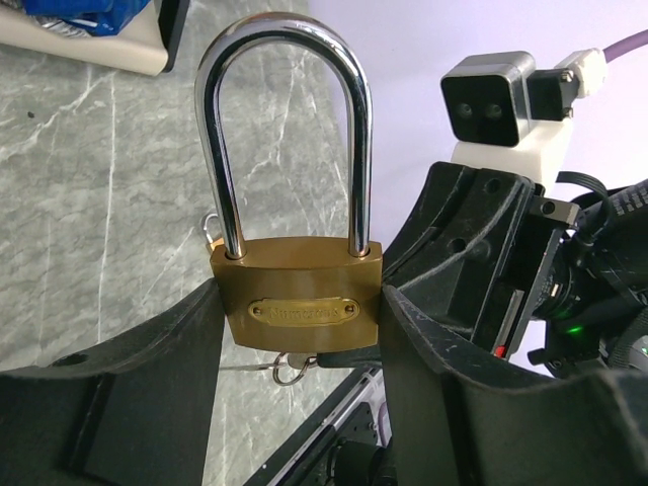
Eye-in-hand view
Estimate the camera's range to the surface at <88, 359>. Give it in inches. 3.0
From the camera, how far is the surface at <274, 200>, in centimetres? 50.6
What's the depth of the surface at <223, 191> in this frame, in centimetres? 11.6
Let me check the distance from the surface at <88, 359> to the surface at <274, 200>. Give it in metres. 0.437
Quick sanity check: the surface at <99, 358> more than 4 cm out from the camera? Yes
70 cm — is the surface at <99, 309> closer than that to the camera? Yes
